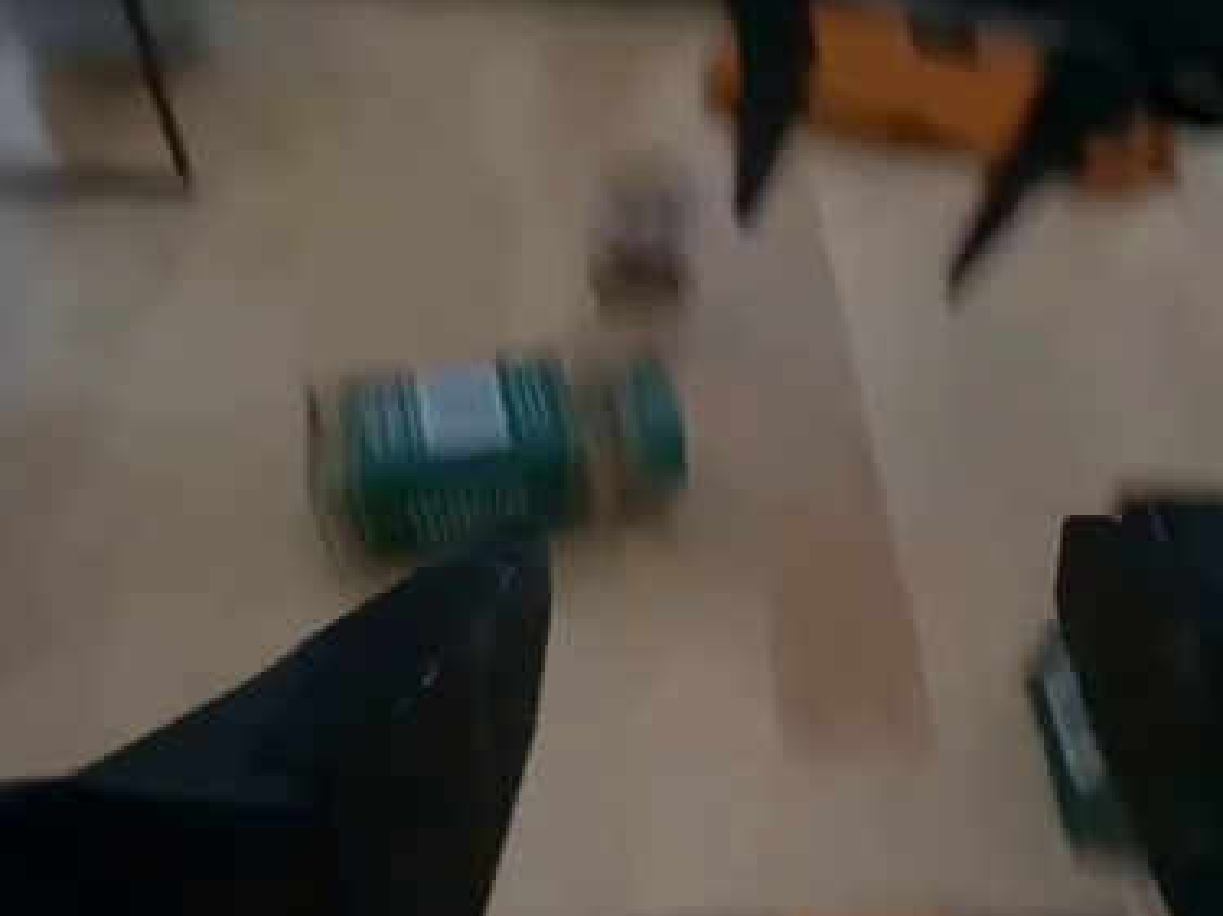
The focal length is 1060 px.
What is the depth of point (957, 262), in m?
0.31
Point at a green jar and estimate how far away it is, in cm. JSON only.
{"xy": [520, 438], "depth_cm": 30.0}
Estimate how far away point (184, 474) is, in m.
0.33
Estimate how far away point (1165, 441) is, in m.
0.38
